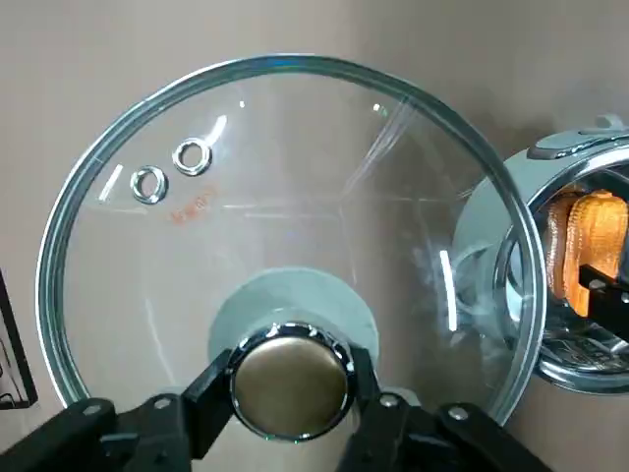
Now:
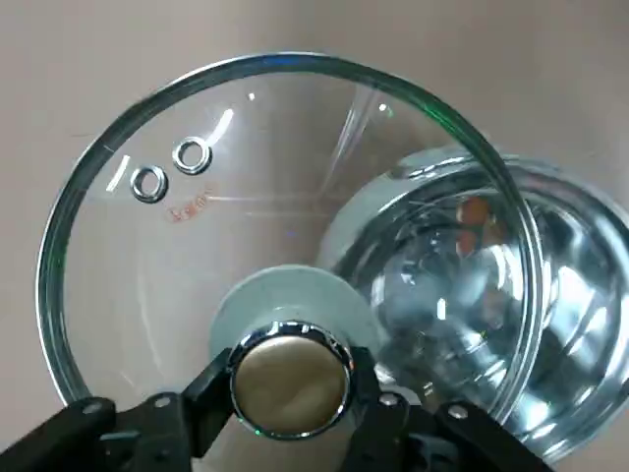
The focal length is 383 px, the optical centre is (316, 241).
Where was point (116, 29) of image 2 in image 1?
[281, 49]
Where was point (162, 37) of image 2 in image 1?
[320, 53]
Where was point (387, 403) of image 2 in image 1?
on the gripper
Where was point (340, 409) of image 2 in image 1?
moved
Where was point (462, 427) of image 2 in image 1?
on the gripper
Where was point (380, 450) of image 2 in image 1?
on the gripper
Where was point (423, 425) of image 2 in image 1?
on the gripper
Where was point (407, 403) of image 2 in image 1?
on the gripper
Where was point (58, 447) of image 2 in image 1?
on the gripper
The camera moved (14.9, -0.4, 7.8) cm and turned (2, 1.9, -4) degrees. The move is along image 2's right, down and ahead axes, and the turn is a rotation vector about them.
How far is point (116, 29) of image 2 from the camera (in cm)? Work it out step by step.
Match in image 1: (281, 49)
Lens distortion: small
Corrected for the turn = (281, 49) rotated by (-2, -1.9, 4) degrees = (282, 63)
Parallax in x = 282 − 116 = 166 px
Pixels from centre = 282 − 316 = -34 px
Depth = (focal length × move right − pixels from centre × move ahead) / parallax = (383 × 14.9 − (-34) × 7.8) / 166 = (5706.7 − (-265.2)) / 166 = 5971.9 / 166 = 36.0 cm
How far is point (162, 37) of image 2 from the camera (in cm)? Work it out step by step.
Match in image 1: (320, 53)
Lens distortion: small
Corrected for the turn = (320, 53) rotated by (-2, -1.9, 4) degrees = (320, 70)
Parallax in x = 320 − 162 = 158 px
Pixels from centre = 320 − 316 = 4 px
Depth = (focal length × move right − pixels from centre × move ahead) / parallax = (383 × 14.9 − 4 × 7.8) / 158 = (5706.7 − 31.2) / 158 = 5675.5 / 158 = 35.9 cm
